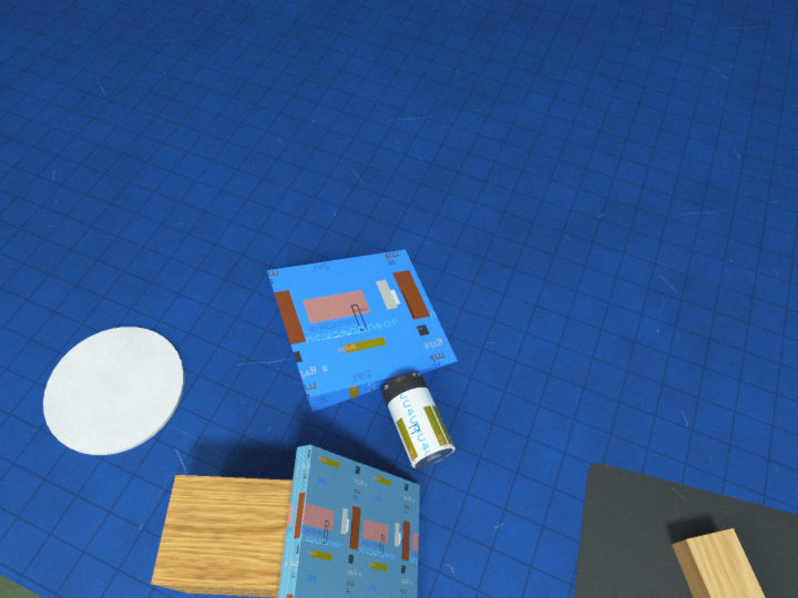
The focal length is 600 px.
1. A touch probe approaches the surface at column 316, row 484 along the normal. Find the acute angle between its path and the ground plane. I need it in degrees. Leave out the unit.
38
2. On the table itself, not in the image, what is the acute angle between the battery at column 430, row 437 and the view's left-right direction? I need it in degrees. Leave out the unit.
68
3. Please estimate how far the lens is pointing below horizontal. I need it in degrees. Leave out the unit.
60
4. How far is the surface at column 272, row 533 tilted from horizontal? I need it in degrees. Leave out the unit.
0
